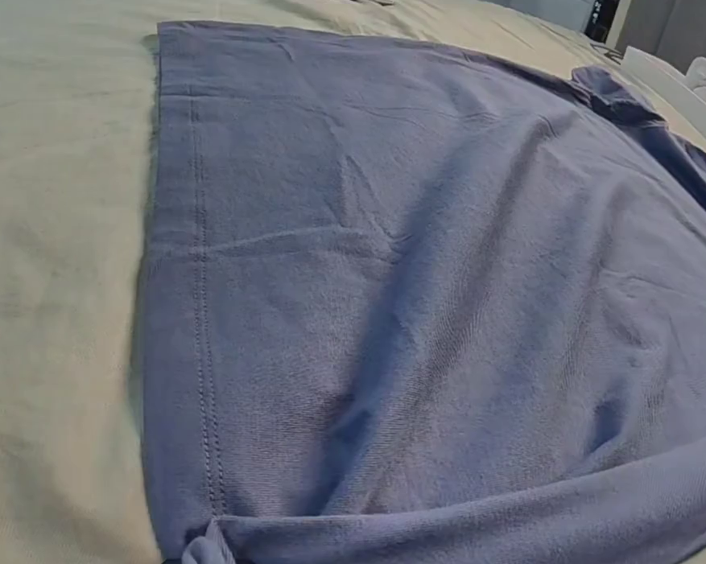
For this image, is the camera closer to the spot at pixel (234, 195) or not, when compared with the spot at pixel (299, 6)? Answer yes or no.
Yes
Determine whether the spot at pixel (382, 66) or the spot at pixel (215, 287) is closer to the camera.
spot at pixel (215, 287)
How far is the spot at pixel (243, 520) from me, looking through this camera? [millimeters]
106
